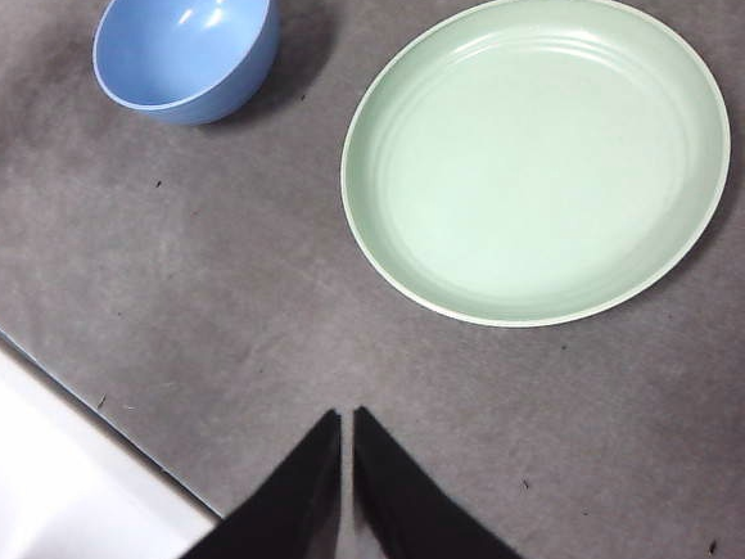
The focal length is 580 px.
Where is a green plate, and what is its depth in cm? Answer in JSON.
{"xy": [537, 152], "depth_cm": 33.7}
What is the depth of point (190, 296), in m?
0.385
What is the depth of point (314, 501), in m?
0.083
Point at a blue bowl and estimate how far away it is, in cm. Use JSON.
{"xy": [184, 49], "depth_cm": 44.2}
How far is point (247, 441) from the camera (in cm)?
34.3
